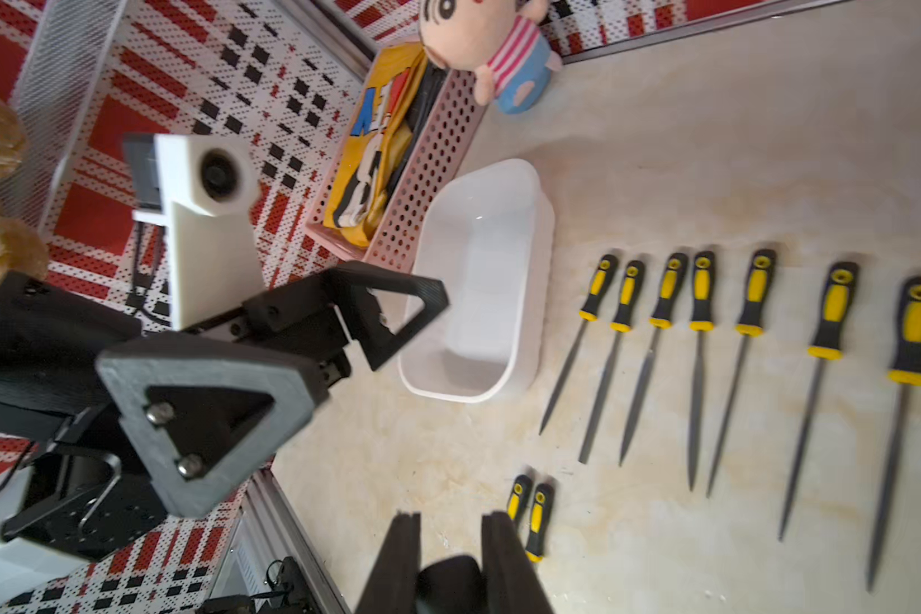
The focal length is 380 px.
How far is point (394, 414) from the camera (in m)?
0.520
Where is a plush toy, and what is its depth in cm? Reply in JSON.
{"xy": [484, 38], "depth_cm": 42.1}
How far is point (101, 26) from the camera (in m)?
0.438
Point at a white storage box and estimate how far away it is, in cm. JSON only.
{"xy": [469, 359], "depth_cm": 45.5}
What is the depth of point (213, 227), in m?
0.178
